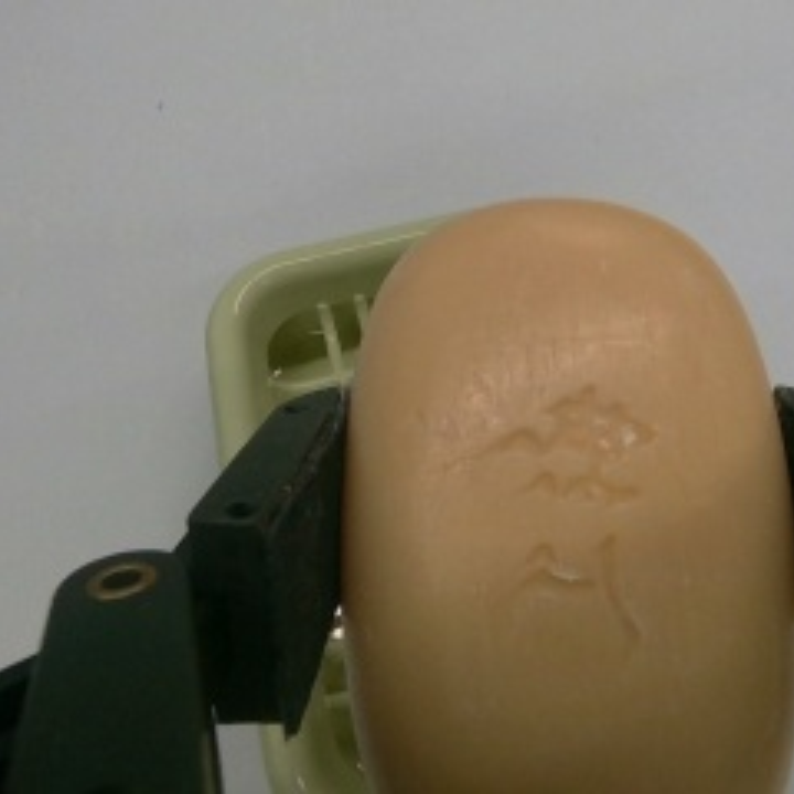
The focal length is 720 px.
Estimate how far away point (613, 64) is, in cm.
22.8
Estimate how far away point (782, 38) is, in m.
0.233
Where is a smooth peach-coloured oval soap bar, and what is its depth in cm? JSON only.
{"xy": [570, 557], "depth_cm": 7.4}
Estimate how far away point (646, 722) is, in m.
0.071
